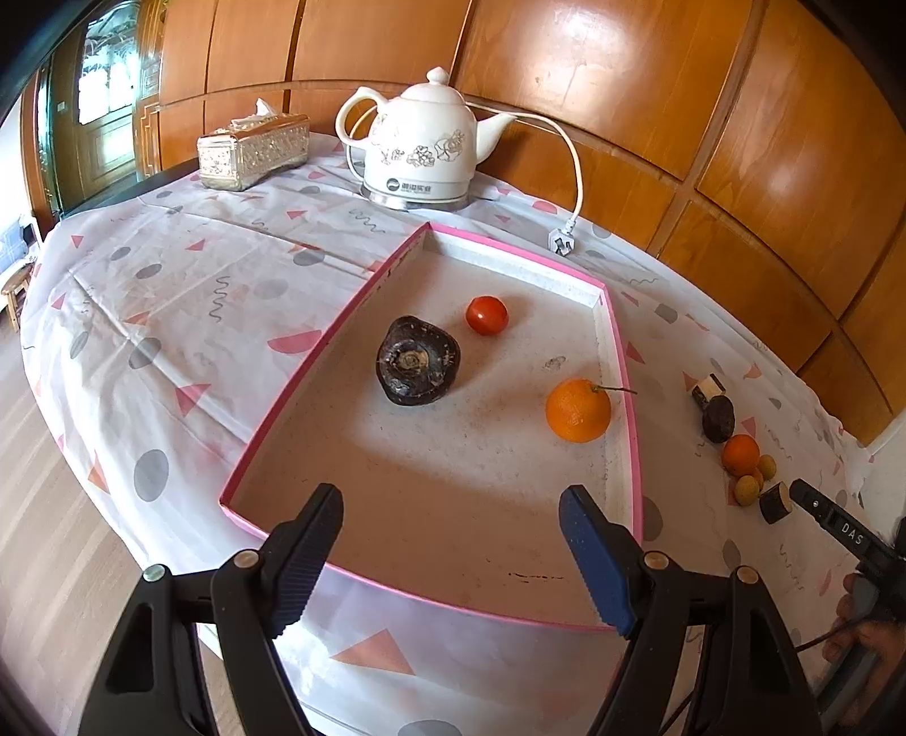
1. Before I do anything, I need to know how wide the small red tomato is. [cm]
3.0 centimeters
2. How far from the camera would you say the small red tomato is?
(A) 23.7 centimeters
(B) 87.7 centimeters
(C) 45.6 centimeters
A
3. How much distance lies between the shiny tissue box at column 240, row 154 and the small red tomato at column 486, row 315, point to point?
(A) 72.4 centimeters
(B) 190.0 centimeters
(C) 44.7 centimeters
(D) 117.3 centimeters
C
